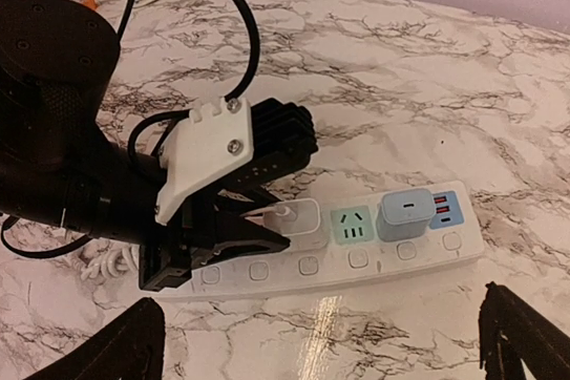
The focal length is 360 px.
What is the lateral distance, with direction, from the gripper tips to the power strip? 0.021 meters to the right
I need the approach-axis distance from the fingertips to the power strip. 0.161 meters
How far in the gripper's pointing direction does the plug located at (407, 211) lie beyond the fingertips? 0.154 meters
gripper axis vs the plug located at (407, 211): inside 0.05 meters? Answer yes or no. no
